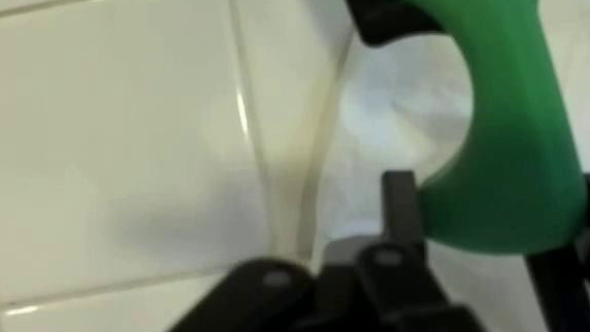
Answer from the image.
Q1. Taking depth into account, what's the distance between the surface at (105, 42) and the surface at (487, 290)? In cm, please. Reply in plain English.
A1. Measured point to point, the surface at (105, 42) and the surface at (487, 290) are 17.0 centimeters apart.

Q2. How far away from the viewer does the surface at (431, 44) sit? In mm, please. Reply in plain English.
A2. Seen from the camera, the surface at (431, 44) lies at a depth of 270 millimeters.

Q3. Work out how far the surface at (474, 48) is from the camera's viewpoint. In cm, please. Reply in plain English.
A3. Looking through the camera, the surface at (474, 48) is about 14.4 centimeters away.

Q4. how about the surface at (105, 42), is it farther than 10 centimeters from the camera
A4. Yes.

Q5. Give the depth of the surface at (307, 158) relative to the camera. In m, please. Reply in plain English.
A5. The depth of the surface at (307, 158) is 0.283 meters.

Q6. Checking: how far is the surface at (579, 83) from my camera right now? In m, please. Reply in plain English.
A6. The surface at (579, 83) is at a depth of 0.263 meters.

